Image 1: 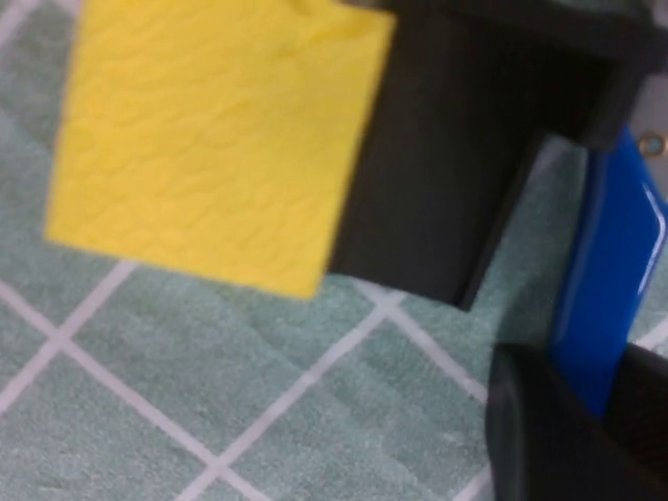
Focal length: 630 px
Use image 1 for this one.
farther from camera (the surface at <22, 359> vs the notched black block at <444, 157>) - the surface at <22, 359>
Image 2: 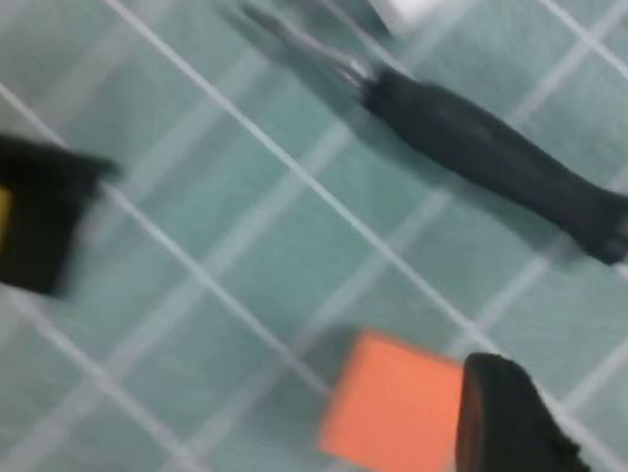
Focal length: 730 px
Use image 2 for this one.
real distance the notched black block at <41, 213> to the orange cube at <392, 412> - 0.141 metres
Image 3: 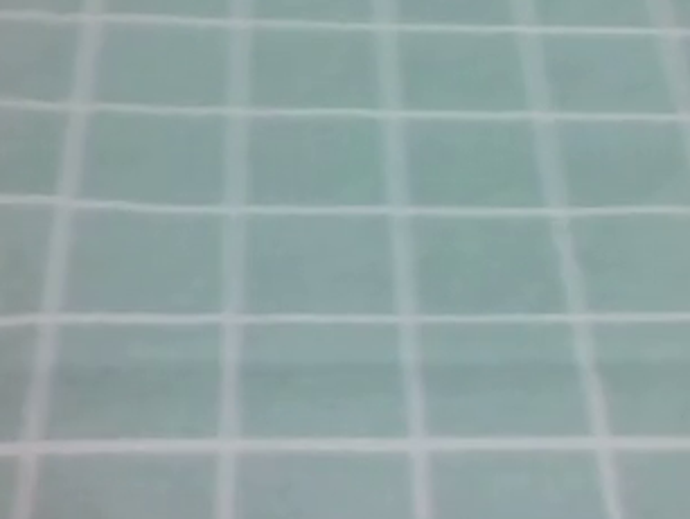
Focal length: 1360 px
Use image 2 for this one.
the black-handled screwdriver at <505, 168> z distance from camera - 0.238 metres
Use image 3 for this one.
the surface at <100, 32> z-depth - 0.556 metres
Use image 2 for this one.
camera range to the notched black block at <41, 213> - 0.260 metres
